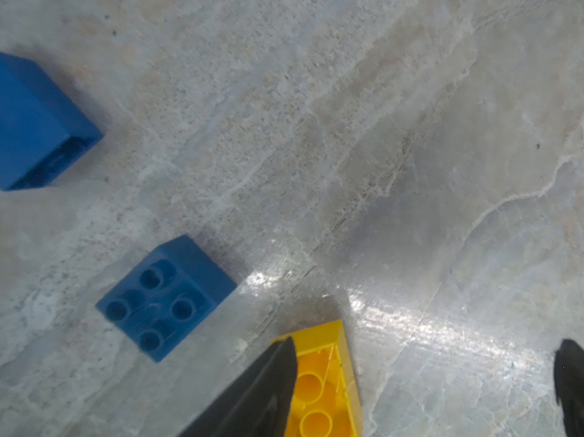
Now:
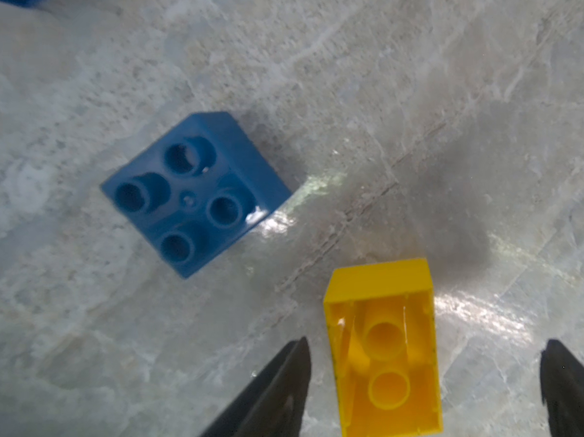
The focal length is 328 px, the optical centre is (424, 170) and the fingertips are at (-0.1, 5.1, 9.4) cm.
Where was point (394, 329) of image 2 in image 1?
[315, 379]
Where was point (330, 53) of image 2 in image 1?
[256, 183]
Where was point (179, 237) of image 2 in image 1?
[151, 333]
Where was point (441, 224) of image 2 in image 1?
[353, 291]
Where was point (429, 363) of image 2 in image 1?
[346, 405]
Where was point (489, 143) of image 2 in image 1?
[380, 226]
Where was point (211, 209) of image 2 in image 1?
[173, 310]
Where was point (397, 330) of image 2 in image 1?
[317, 379]
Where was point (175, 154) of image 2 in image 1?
[147, 276]
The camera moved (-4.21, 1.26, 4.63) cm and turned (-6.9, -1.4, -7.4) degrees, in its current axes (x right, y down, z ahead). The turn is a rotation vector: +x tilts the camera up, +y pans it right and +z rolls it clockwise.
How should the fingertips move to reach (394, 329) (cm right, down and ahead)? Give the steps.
In image 1: (315, 379)
Lens distortion: small
Corrected for the turn = (315, 379) rotated by (6.9, 1.4, 7.4) degrees = (309, 312)
Disparity in x = 309 - 394 = -85 px
Pixels from centre = 309 - 424 = -115 px
Depth = (focal length * move right - pixels from centre * move ahead) / disparity = (328 * (-4.21) - (-115) * 4.63) / (-85) = (-1380.88 - (-532.45)) / (-85) = -848.43 / (-85) = 10.0 cm
Right of the camera ≈ -0.9 cm
Down from the camera ≈ 4.5 cm
From the fingertips = (right, down, depth) - fingertips = (-0.9, 4.5, 10.0) - (-0.1, 5.1, 9.4) = (-0.8, -0.6, 0.6) cm
Would closing now pinch that exact spot? maybe
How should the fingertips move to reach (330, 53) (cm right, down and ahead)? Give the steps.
In image 1: (256, 183)
Lens distortion: small, but non-square pixels can throw off triangulation
Depth by eye ≈ 10.3 cm
Right of the camera ≈ -2.9 cm
Down from the camera ≈ -3.4 cm
From the fingertips = (right, down, depth) - fingertips = (-2.9, -3.4, 10.3) - (-0.1, 5.1, 9.4) = (-2.8, -8.5, 0.9) cm
Would closing now pinch that exact spot? no
